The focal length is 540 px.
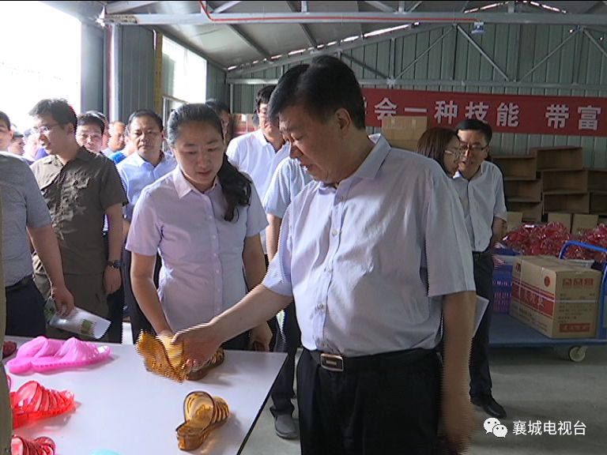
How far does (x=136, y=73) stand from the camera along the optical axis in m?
5.02

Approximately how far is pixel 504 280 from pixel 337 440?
3082mm

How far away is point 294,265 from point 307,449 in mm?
429

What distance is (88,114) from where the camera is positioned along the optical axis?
3.22m

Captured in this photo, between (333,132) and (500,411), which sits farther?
(500,411)

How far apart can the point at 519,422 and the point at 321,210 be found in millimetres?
2100

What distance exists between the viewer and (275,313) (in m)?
1.36

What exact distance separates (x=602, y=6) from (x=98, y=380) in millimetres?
7846

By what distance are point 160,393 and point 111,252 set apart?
141cm

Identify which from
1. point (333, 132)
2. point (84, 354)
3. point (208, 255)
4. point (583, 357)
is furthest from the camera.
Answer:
point (583, 357)

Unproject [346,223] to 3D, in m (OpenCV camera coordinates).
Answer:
(0.09, -0.01, 1.11)

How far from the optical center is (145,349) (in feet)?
4.31

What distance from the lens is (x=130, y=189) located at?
294 cm

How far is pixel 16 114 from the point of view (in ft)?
12.7

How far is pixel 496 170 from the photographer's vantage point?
2.84 metres

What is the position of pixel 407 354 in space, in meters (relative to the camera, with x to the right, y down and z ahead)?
(0.21, 0.25, 1.09)

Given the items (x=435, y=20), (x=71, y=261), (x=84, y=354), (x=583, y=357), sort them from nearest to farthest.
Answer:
(x=84, y=354) < (x=71, y=261) < (x=583, y=357) < (x=435, y=20)

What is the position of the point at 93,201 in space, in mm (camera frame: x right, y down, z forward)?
(-925, -113, 2393)

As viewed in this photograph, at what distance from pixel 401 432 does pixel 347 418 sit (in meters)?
0.12

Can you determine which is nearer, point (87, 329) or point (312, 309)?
point (312, 309)

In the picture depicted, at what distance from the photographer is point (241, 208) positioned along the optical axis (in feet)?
5.62

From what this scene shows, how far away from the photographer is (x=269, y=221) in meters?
2.51

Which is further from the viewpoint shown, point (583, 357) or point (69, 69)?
point (69, 69)
